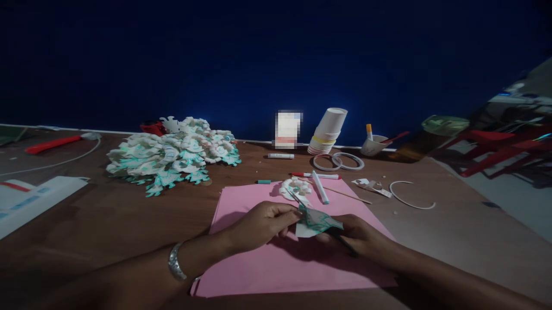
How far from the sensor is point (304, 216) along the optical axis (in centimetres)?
21.5

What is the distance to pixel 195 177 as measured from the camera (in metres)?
0.357

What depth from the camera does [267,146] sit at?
49.7 centimetres

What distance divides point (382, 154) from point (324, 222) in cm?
43.0

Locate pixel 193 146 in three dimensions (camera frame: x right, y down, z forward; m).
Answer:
(-0.208, -0.037, 0.370)

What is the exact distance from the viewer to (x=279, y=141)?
0.480 m

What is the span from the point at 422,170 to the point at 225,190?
581 millimetres

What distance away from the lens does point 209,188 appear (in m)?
0.335

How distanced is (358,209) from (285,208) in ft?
0.633

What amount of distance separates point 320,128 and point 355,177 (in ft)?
0.677

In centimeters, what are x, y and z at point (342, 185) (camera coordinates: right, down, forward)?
(18.4, 10.2, 35.7)

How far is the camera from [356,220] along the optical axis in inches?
8.20

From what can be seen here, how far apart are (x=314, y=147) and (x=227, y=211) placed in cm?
34.0

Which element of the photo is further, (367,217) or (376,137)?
(376,137)

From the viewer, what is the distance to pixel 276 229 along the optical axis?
0.609 ft

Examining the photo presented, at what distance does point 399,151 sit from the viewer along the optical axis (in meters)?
0.457

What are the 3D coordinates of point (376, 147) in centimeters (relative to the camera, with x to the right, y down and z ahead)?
(33.6, -3.6, 43.9)

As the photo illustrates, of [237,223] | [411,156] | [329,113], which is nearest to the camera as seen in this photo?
[237,223]

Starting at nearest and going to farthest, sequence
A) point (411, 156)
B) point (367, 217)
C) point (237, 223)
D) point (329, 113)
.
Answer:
1. point (237, 223)
2. point (367, 217)
3. point (329, 113)
4. point (411, 156)

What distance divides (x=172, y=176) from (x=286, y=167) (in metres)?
0.298

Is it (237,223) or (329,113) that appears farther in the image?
(329,113)

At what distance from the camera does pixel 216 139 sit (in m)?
0.444

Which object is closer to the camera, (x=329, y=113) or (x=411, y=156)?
(x=329, y=113)
